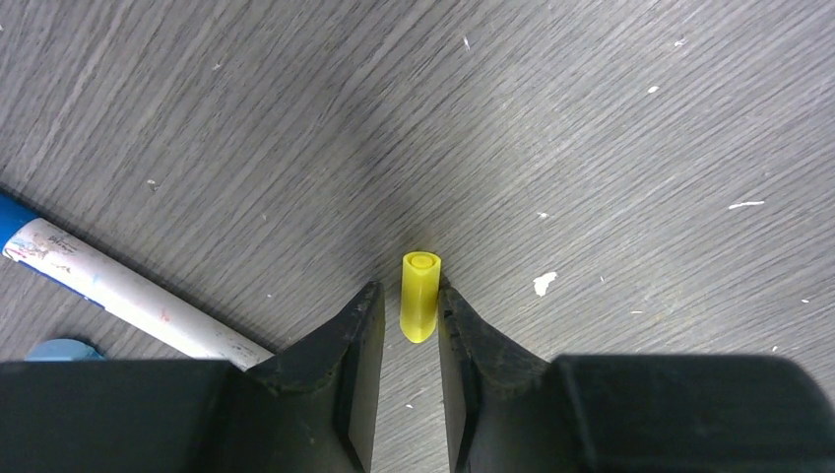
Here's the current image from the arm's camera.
Q1. How far into the scene is the yellow cap, counting from the camera in cm? A rough figure will do.
A1. 14 centimetres

